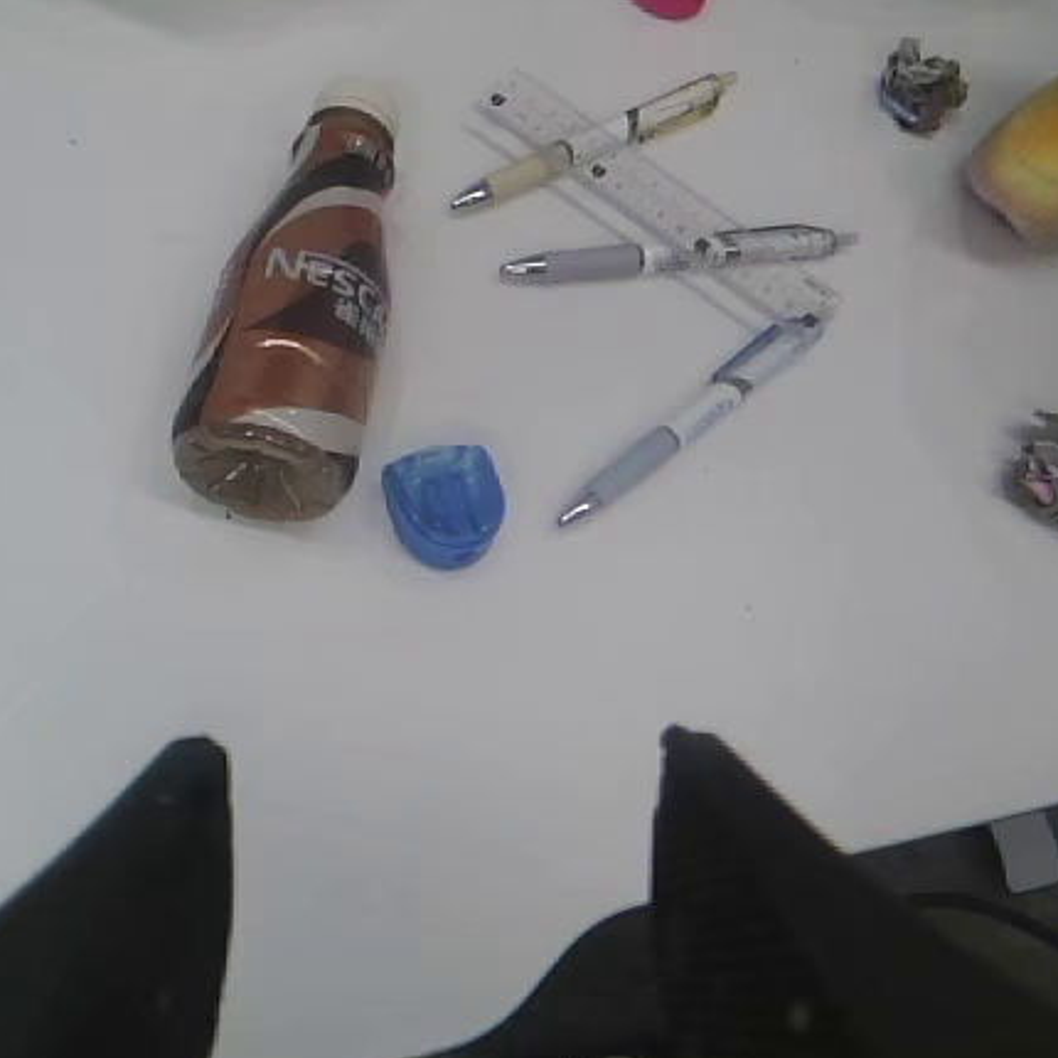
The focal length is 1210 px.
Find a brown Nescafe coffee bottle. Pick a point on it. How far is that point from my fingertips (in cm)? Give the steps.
Where the fingertips would meet: pixel (445, 823), depth ≈ 12.0 cm
Brown Nescafe coffee bottle: pixel (269, 419), depth ≈ 35.2 cm
Ahead = object depth − fingertip depth = 35.2 − 12.0 = 23.2 cm
Right of the fingertips ≈ -4.7 cm
Down from the fingertips ≈ -5.7 cm
Total distance = √(ahead² + right² + down²) = √(23.2² + (-4.7)² + (-5.7)²) = 24.3 cm
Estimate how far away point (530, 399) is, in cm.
43.7
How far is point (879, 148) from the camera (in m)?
0.521
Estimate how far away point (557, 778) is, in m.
0.379
